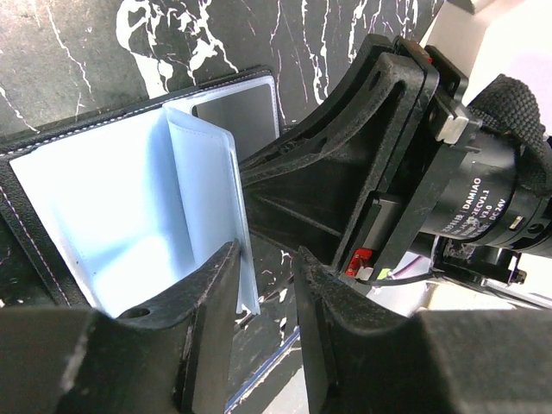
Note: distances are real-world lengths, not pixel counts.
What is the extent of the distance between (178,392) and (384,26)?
0.340m

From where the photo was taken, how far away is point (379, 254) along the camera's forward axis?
0.153m

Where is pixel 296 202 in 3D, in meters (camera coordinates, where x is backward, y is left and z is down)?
(-0.164, -0.013, -0.003)

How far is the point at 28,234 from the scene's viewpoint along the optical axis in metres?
0.136

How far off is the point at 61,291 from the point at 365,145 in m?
0.147

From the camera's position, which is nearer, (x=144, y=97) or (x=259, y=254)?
(x=144, y=97)

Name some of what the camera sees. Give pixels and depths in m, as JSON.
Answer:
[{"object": "pale sleeve page", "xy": [206, 190], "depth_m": 0.157}]

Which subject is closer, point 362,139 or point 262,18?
point 362,139

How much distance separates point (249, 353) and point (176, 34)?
245 millimetres

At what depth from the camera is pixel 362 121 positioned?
0.123m

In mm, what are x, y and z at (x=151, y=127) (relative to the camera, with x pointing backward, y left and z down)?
(-159, 56, -39)

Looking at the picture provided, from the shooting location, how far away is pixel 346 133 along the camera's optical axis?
0.129 metres

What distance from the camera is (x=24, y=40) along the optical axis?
0.119 meters

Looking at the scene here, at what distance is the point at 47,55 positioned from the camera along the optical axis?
125 mm

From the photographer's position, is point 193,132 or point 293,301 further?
point 293,301

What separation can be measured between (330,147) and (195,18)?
0.098m

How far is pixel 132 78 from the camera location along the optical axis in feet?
0.495

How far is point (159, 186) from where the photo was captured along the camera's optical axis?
6.76 inches
